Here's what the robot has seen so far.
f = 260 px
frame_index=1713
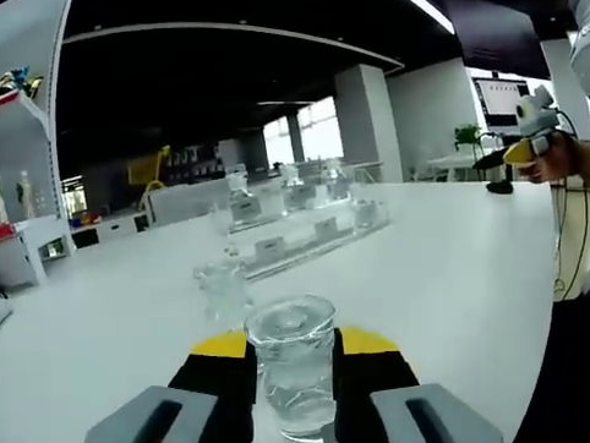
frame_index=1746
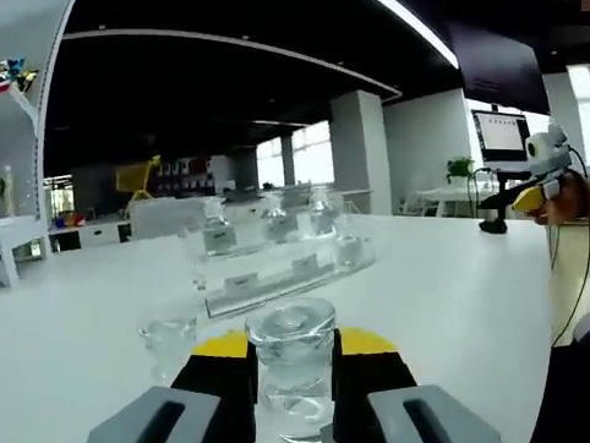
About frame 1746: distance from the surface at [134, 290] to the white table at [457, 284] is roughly 56.3 centimetres
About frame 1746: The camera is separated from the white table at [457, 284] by 33.5 centimetres.
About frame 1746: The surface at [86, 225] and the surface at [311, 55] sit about 344.7 centimetres from each other.
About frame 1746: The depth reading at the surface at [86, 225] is 181.3 centimetres.
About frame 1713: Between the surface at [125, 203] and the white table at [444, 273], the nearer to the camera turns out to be the white table at [444, 273].
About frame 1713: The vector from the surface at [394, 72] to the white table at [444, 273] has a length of 604.8 centimetres.
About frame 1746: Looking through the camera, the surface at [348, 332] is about 10.0 centimetres away.
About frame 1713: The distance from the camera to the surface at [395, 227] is 49.5 centimetres.
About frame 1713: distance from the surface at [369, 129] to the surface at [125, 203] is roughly 472.3 centimetres
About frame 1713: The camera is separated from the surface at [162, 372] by 18.3 centimetres.
